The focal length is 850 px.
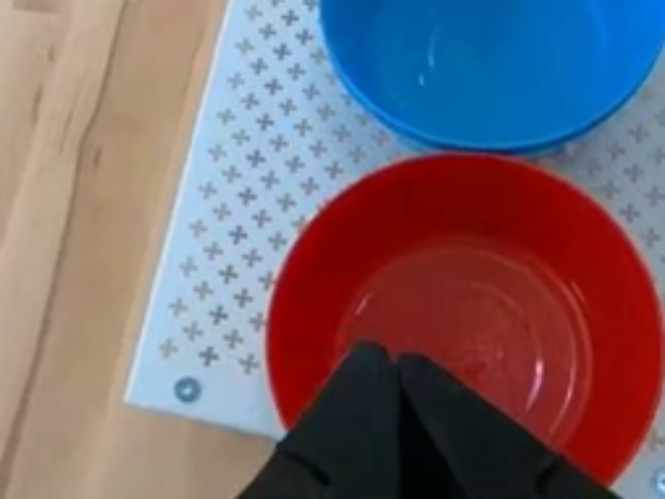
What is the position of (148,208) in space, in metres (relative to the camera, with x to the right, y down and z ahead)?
(-0.105, -0.023, 0.486)

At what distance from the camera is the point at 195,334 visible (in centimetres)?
32.1

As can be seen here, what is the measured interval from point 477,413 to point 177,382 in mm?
244

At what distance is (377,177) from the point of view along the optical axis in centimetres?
27.5

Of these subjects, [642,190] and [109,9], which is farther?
[109,9]

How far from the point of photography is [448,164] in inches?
10.83

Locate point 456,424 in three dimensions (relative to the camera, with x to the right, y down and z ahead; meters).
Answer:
(0.012, 0.017, 0.083)

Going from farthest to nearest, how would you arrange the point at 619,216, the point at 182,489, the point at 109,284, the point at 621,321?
the point at 109,284 → the point at 182,489 → the point at 619,216 → the point at 621,321

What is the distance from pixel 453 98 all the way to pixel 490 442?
0.834ft

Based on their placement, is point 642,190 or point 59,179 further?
point 59,179

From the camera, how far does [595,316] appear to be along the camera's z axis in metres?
0.277

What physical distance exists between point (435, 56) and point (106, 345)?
0.250 meters

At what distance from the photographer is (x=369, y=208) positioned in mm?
280

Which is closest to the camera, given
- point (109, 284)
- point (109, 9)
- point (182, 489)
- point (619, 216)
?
point (619, 216)

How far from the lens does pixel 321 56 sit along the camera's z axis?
347 mm

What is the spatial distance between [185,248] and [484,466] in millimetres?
267

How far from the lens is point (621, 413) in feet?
0.846

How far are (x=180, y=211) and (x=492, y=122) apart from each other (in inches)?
4.94

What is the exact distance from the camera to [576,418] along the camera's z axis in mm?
275

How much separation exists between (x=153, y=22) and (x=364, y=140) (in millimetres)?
242

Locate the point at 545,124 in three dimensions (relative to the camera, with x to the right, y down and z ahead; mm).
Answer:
(78, -46, 312)

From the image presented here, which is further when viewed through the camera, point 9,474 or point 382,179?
point 9,474

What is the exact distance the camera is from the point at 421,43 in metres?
0.327
